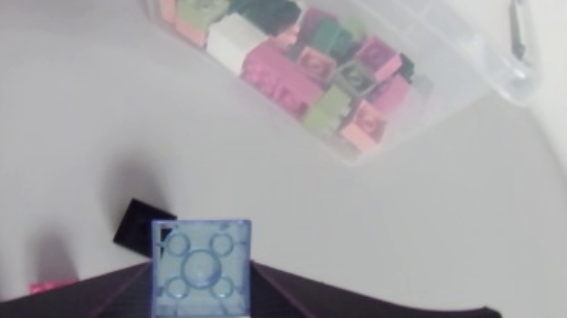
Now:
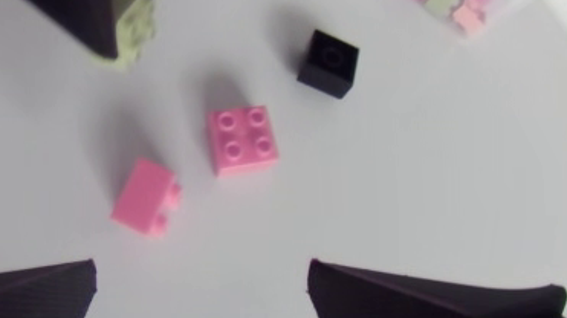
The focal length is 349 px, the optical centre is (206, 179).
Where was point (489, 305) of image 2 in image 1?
on the gripper
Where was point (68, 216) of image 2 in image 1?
out of view
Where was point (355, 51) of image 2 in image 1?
[171, 221]
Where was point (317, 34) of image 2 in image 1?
[133, 205]
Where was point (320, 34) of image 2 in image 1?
[136, 204]
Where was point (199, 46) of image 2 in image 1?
[39, 209]
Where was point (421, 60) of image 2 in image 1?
[277, 202]
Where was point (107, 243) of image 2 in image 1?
out of view
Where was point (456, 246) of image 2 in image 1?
out of view
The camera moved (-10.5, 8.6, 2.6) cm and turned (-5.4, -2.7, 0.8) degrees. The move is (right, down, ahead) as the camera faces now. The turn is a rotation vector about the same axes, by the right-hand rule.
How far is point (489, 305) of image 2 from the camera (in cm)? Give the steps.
Same point in image 1: it moves with the camera, so can't triangulate
Depth by eye ≈ 4.2 cm
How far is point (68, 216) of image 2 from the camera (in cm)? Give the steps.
Same point in image 1: out of view, so can't triangulate
Depth by eye ≈ 17.9 cm
